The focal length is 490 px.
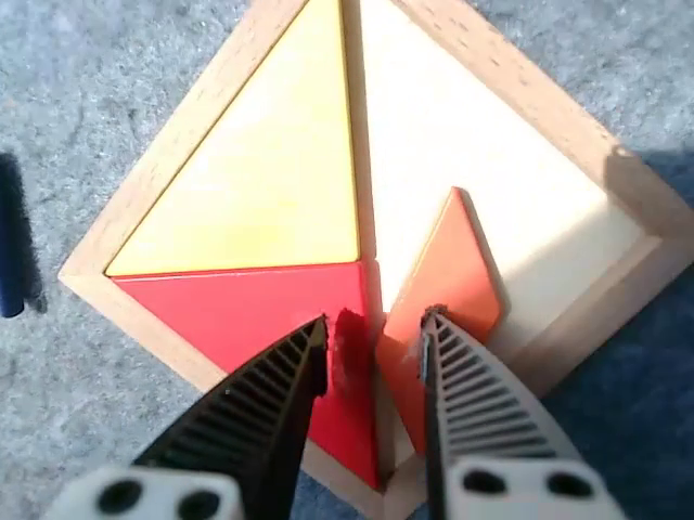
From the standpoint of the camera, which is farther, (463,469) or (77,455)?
(77,455)

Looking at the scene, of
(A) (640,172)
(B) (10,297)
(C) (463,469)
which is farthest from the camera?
(B) (10,297)

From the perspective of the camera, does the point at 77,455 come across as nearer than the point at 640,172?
No

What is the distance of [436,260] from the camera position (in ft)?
0.429

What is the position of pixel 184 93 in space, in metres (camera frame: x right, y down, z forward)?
(-0.043, -0.045, 0.132)

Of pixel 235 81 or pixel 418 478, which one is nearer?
pixel 235 81

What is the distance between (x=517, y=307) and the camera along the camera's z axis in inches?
5.30

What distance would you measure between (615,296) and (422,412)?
61 mm

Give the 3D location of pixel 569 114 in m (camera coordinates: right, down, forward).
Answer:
(0.054, -0.035, 0.119)

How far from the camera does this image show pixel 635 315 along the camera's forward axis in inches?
5.31

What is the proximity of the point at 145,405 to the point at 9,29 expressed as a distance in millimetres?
114

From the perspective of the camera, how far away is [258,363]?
10.8cm

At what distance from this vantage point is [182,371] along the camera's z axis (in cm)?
14.1

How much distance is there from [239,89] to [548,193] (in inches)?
3.27

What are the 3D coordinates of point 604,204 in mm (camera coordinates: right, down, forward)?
(66, -14, 126)

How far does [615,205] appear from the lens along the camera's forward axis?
0.412 feet

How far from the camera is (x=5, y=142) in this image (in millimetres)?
138

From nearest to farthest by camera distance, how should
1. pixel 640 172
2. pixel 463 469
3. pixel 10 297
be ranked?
pixel 463 469 < pixel 640 172 < pixel 10 297

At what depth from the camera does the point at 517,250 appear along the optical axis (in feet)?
0.431

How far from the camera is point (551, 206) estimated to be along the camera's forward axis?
12.8 cm

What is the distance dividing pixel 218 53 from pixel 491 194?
77 millimetres

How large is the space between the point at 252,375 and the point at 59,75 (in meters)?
0.099
